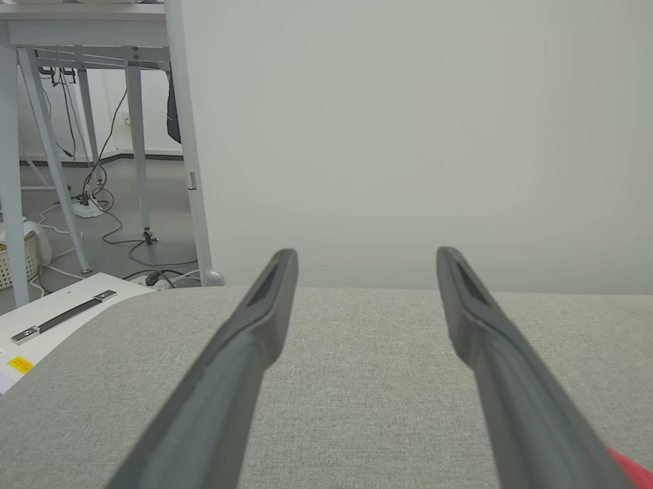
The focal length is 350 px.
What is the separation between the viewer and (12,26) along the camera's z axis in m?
0.68

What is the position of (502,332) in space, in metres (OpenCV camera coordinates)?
(0.039, 0.020, 0.075)

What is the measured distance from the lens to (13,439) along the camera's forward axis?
0.871 ft

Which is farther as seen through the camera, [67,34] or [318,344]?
[67,34]

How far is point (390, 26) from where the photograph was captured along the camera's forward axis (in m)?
0.50

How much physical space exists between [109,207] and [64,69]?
0.79 meters

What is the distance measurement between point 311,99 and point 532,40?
1.133 ft

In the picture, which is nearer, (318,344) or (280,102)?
(318,344)

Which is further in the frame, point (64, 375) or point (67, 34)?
point (67, 34)

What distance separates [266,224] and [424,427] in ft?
1.56

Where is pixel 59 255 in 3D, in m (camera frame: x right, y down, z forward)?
(-0.905, 0.036, 1.227)

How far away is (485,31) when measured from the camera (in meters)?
0.49

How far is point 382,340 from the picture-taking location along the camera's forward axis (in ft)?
1.15

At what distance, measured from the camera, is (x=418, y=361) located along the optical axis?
12.66 inches

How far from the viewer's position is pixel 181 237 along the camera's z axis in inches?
55.61

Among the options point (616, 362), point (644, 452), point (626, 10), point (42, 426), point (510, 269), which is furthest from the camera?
point (510, 269)

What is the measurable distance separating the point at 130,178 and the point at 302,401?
7.522 feet

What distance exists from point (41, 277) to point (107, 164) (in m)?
1.62

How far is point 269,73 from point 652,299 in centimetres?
64.9

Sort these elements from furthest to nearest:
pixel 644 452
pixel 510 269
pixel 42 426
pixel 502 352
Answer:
pixel 510 269 > pixel 42 426 > pixel 644 452 > pixel 502 352

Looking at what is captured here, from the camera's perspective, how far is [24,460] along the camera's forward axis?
24.9 centimetres

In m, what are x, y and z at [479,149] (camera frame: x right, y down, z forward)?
(0.252, -0.156, 0.553)

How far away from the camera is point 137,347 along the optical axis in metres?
0.35
